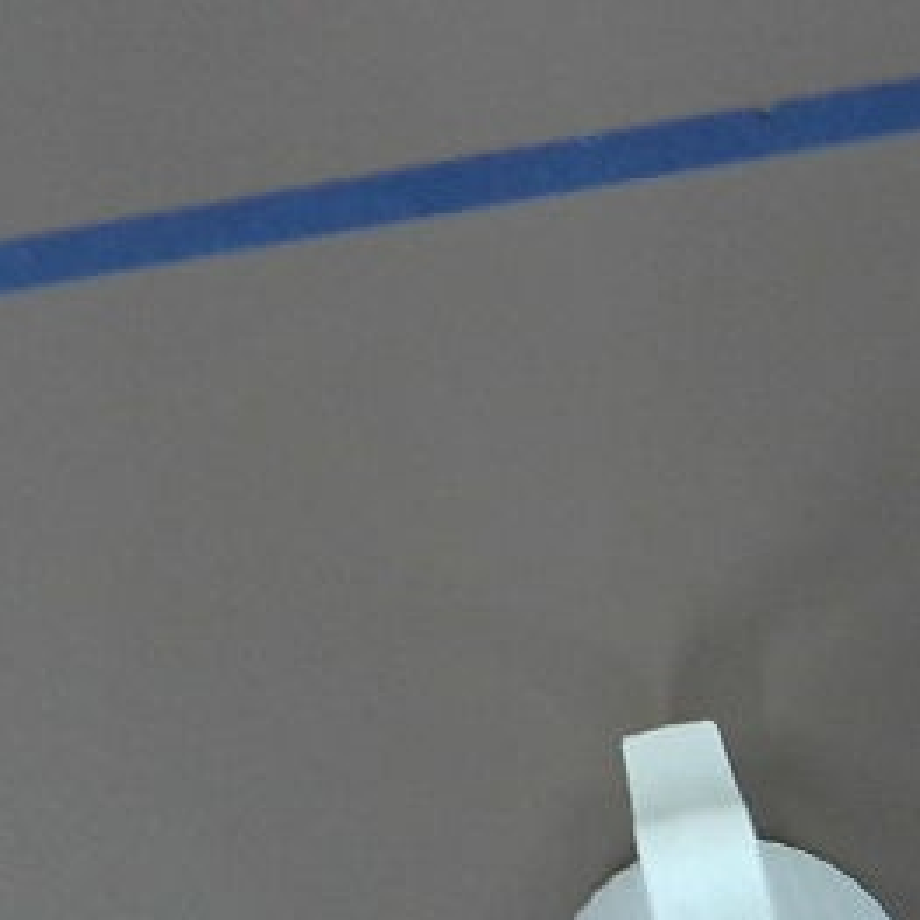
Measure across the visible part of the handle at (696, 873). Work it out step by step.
Real size ≈ 1.9 cm
Opposite edges: (643, 887), (762, 857)
Apparent size = √((762 − 643)² + (887 − 857)²) = 123 px
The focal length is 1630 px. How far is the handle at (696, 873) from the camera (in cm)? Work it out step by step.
Depth = focal length × real size ÷ apparent size = 1630 × 1.9 ÷ 123 = 25.2 cm
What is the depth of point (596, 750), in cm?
32.8
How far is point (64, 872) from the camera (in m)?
0.336
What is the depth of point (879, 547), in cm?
32.1
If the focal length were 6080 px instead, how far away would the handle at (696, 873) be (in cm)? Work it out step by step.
Depth = focal length × real size ÷ apparent size = 6080 × 1.9 ÷ 123 = 93.9 cm
